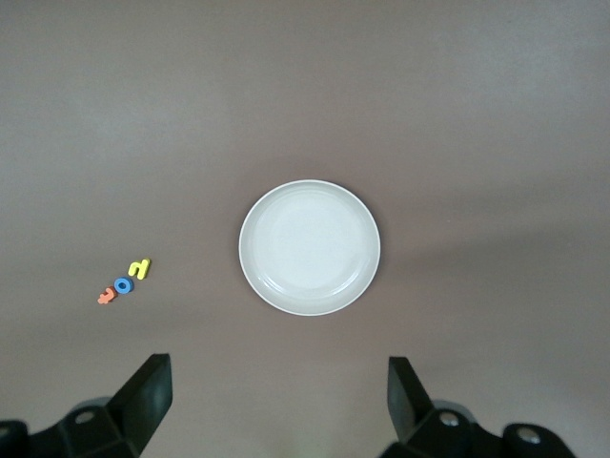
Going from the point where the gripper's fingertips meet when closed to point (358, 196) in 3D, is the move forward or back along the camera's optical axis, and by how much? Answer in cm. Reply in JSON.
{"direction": "forward", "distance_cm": 35.7}

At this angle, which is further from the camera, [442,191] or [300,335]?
[300,335]

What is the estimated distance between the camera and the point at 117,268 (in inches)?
21.90

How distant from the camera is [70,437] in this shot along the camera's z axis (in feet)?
0.321

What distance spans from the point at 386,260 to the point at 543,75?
12.58 inches

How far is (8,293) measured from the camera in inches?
22.49

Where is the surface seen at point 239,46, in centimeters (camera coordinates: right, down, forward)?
(-8.8, -24.0, 47.9)

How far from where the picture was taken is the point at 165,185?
524mm

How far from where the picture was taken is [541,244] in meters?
0.529

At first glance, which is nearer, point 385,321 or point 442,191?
point 442,191

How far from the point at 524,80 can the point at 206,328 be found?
1.880ft

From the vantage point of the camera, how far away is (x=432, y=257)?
1.767 feet

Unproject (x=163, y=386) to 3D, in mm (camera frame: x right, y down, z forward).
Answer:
(-56, 61, 143)

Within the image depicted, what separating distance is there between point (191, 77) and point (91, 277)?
33.4 centimetres

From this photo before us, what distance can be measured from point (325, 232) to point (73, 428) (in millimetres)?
443

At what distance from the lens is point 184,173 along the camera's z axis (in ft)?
1.705

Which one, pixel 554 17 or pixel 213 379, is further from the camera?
pixel 213 379

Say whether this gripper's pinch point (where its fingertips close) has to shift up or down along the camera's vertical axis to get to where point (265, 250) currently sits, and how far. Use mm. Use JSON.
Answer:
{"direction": "up", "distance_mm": 31}

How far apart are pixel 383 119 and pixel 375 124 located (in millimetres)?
13

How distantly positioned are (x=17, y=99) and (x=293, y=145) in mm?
384

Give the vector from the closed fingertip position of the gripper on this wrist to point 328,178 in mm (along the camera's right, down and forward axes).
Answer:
(40, -132, 353)

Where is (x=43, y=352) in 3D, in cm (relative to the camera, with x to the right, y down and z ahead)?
(-43.0, 19.9, 59.5)

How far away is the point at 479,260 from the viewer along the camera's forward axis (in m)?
0.537

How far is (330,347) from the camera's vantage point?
1.895ft

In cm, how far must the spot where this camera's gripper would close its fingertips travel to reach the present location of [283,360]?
44.7
